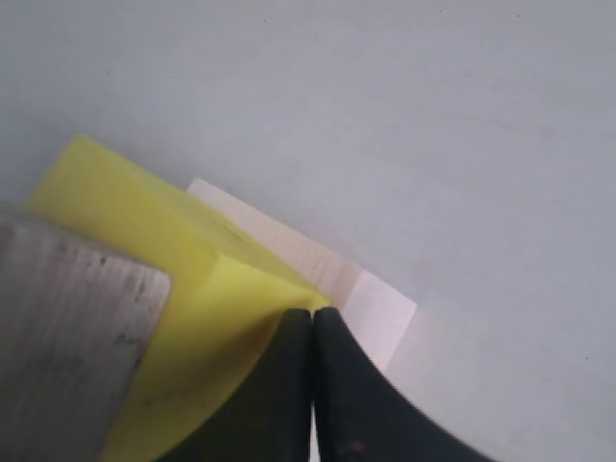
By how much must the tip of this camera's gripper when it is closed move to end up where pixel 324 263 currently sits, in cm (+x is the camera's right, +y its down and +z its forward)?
(0.4, -1.9, 3.0)

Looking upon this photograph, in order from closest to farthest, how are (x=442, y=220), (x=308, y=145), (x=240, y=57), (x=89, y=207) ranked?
(x=89, y=207)
(x=442, y=220)
(x=308, y=145)
(x=240, y=57)

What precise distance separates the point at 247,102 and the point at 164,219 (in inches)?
7.52

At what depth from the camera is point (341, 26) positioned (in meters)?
0.266

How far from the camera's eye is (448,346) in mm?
195

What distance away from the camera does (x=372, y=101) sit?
244mm

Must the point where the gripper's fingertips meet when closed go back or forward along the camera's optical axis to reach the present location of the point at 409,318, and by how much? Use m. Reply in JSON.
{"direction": "forward", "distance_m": 0.084}

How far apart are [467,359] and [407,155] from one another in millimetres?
95

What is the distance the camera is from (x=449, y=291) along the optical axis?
0.660 feet

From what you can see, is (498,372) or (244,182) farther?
(244,182)

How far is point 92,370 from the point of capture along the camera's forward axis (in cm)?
8.5

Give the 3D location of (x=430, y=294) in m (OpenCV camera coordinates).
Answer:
(0.053, 0.034, 0.204)

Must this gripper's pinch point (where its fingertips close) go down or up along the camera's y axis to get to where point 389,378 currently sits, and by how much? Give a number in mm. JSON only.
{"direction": "down", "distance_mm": 35}

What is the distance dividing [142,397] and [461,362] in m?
0.136

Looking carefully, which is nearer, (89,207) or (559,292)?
(89,207)

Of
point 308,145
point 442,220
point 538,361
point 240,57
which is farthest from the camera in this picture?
point 240,57

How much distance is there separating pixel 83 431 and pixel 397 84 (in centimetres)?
20.5

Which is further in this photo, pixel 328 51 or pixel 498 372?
pixel 328 51

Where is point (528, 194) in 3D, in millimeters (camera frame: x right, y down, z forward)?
(92, -9, 198)

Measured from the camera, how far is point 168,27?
1.086 ft

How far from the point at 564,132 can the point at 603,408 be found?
0.107 m

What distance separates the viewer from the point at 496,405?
18.2 centimetres

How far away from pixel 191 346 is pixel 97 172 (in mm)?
48

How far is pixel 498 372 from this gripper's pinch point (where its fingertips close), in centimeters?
10.1

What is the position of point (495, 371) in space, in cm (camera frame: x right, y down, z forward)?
(7.3, 6.0, 18.5)

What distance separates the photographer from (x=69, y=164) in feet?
0.390

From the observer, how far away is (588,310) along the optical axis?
178 mm
